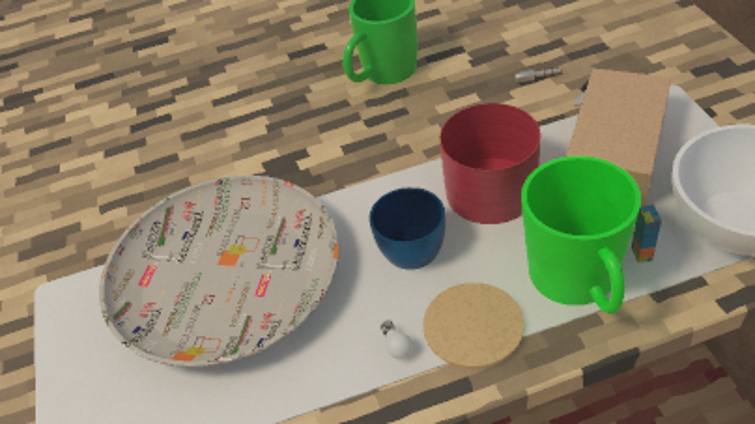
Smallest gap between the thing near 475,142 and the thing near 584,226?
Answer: 3.3 centimeters
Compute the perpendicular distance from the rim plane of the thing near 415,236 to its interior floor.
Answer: 4.4 centimeters
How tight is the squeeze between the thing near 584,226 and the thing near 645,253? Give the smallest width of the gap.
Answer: 1.4 centimeters
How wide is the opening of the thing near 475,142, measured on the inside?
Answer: 9.0 centimeters
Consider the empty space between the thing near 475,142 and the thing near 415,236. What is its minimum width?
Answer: 2.4 centimeters
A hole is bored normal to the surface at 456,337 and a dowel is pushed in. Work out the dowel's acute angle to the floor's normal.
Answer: 0°
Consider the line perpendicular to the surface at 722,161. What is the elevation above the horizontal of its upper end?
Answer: 29°
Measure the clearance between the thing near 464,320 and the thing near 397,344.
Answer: 1.4 centimeters
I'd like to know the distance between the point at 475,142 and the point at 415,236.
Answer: 12.0 centimeters
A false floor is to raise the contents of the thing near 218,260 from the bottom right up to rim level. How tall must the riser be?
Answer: 2.2 centimeters
